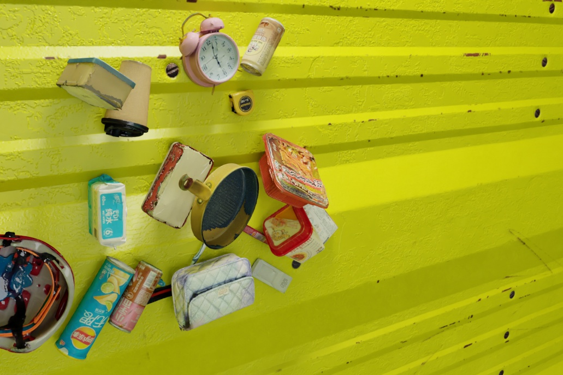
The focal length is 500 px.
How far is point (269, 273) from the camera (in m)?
1.264
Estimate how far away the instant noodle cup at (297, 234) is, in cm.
122.2
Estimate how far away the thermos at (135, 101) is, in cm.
97.6
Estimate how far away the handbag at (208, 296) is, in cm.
114.3
